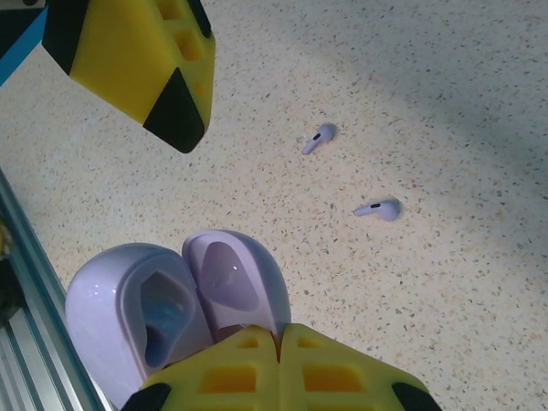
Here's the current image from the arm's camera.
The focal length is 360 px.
So how far is the table at (456, 97) from the lilac charging case at (167, 308) in mm?

294

The spot at (366, 254) and the spot at (53, 310): distance in mm?

331

camera to the table at (456, 97) longer than camera to the lilac charging case at (167, 308)?

yes

In terms of distance to the camera, which is greater: the spot at (366, 254) or the spot at (150, 37)?

spot at (366, 254)

Which is farther from the spot the photo was taken from, the spot at (49, 376) or the spot at (506, 267)?

spot at (49, 376)

Please determine how far apart the spot at (49, 376) and the spot at (506, 267) are. (Unit: mm)

421

Estimate how far from the lens the spot at (321, 129) is. (Unit: mm)

314

the spot at (53, 310) vs the spot at (168, 79), which is further away

spot at (53, 310)

